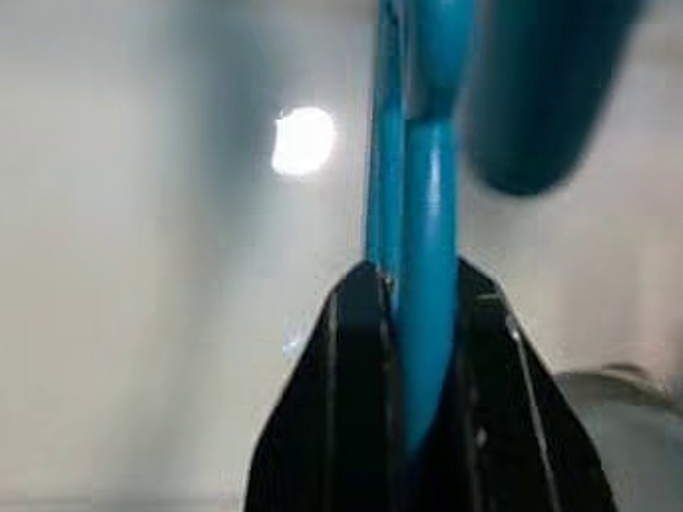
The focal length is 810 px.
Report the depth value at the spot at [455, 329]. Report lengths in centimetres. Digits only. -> 7.9
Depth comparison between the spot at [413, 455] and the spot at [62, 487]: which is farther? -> spot at [62, 487]
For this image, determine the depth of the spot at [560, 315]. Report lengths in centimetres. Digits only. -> 70.9
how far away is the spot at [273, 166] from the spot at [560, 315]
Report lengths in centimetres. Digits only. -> 28.2
